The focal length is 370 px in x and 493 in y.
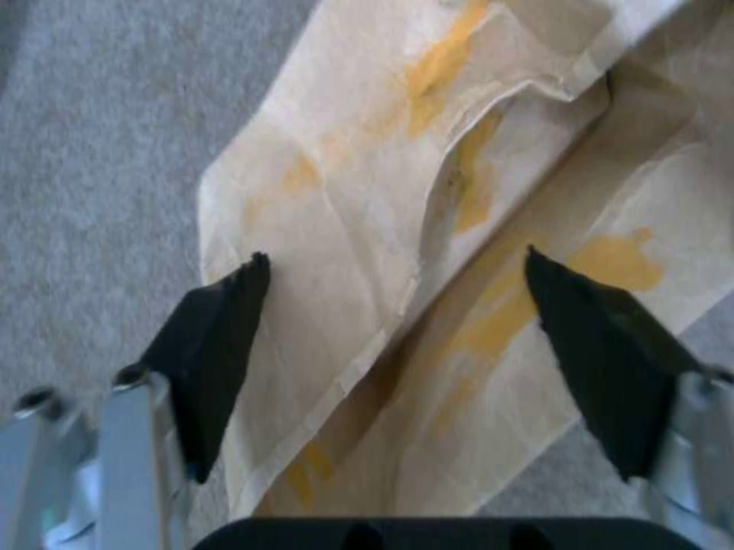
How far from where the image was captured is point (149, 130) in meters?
0.246

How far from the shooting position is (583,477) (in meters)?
0.141

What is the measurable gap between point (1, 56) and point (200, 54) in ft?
0.793

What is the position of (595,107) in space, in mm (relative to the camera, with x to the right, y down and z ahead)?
(92, -51, 151)

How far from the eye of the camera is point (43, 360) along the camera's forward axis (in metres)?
0.276

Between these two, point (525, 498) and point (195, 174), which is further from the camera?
point (195, 174)

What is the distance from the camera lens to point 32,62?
307 mm

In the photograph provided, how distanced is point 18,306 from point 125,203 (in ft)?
0.429

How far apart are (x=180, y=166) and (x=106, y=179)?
72 mm

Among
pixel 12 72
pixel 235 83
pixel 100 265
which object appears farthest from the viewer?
pixel 12 72

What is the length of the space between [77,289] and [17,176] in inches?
4.37

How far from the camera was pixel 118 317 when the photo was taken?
24.8cm

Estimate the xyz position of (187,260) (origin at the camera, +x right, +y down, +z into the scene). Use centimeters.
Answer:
(-11.0, -0.6, 22.5)

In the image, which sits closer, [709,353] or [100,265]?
[709,353]

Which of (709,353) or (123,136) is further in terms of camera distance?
(123,136)

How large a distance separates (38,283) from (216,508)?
0.208m

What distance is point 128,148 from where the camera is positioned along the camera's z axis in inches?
9.96

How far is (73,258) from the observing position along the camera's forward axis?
27.0 cm

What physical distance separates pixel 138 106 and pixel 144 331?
0.377 feet

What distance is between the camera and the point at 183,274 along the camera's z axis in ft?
0.742

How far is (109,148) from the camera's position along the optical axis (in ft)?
0.857

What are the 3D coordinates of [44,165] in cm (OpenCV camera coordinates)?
(-25.5, -6.3, 29.1)

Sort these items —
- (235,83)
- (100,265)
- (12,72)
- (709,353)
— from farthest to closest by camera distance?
(12,72)
(100,265)
(235,83)
(709,353)
